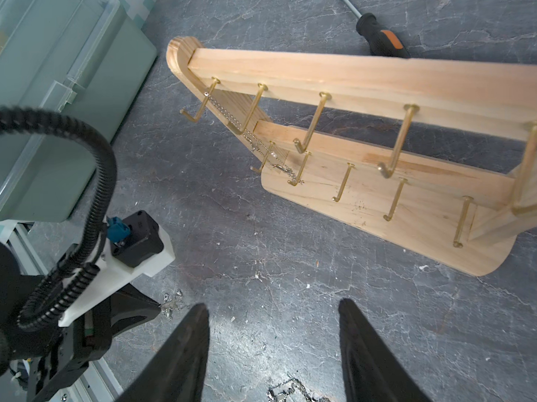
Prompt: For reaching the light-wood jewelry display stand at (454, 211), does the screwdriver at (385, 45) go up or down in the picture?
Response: Down.

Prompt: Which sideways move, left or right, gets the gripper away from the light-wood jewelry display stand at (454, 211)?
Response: Left.

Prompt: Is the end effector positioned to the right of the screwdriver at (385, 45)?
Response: No.

